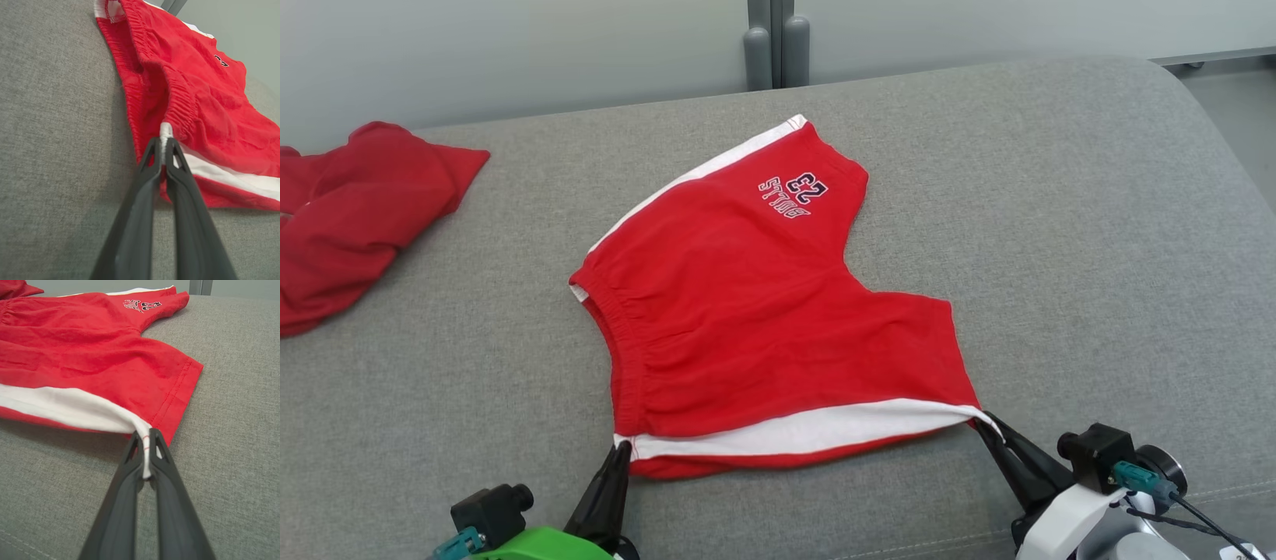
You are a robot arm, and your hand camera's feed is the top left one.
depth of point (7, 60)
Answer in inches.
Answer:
~4.6 inches.
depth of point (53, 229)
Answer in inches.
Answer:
~3.9 inches.
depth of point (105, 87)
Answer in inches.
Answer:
~5.9 inches.
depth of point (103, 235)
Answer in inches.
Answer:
~4.3 inches.
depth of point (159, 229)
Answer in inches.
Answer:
~5.0 inches.
